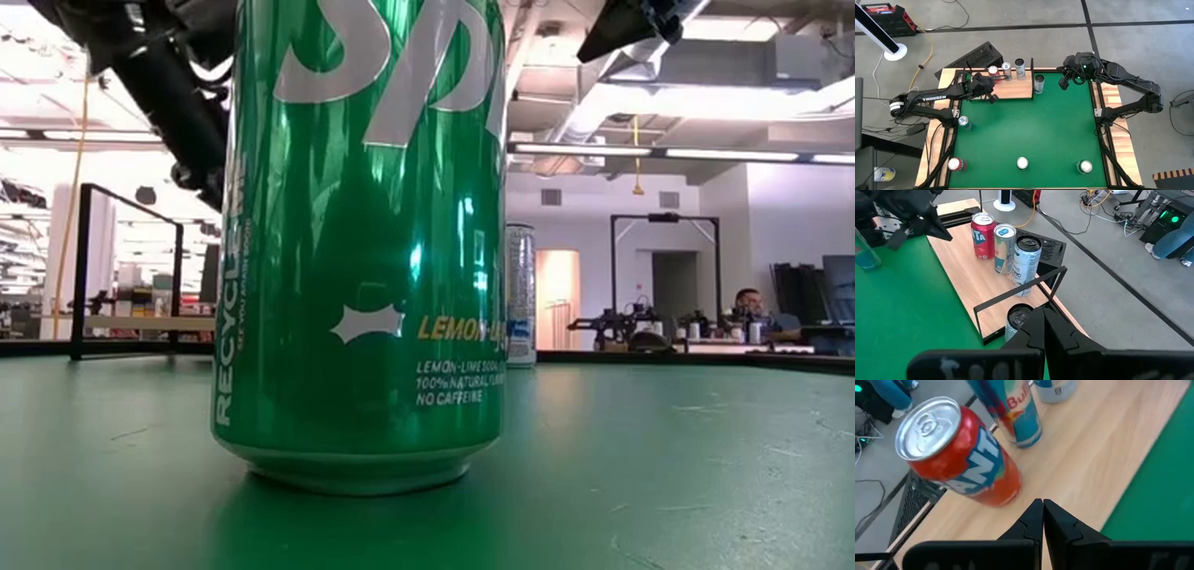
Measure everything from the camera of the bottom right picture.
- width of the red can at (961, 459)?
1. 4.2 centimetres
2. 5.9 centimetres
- 2
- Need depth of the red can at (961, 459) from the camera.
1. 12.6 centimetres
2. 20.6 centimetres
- 1
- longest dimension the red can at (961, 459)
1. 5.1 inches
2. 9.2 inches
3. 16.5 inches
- 1
